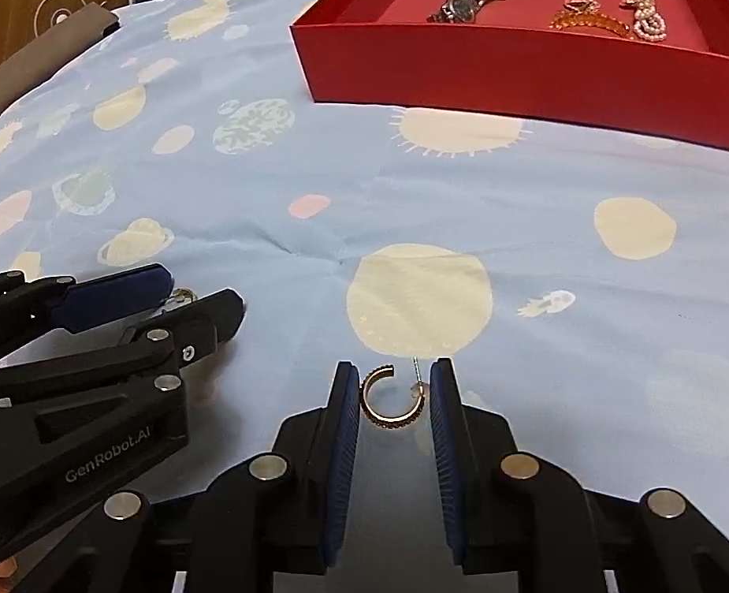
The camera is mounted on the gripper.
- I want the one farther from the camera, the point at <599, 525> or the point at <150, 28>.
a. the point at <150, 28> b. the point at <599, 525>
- a. the point at <150, 28>
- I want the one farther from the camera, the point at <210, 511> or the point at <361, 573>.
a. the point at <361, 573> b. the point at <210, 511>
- a. the point at <361, 573>
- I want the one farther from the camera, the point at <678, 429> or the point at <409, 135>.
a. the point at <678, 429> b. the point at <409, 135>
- b. the point at <409, 135>
